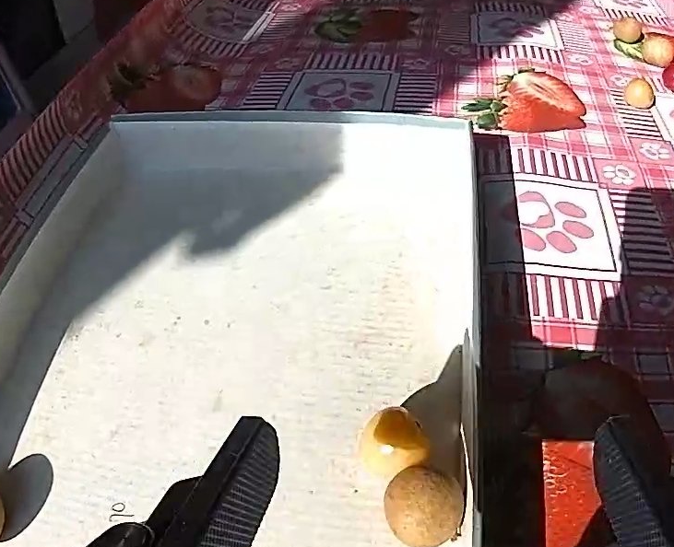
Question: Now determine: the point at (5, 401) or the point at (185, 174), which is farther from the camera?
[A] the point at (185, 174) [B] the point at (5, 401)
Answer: A

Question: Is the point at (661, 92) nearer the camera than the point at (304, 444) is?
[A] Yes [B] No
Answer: B

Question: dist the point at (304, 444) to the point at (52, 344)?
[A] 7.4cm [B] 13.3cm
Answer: B

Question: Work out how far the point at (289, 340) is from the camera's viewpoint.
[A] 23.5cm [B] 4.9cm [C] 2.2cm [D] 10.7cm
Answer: A

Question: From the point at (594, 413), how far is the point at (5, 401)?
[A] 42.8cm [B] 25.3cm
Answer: B

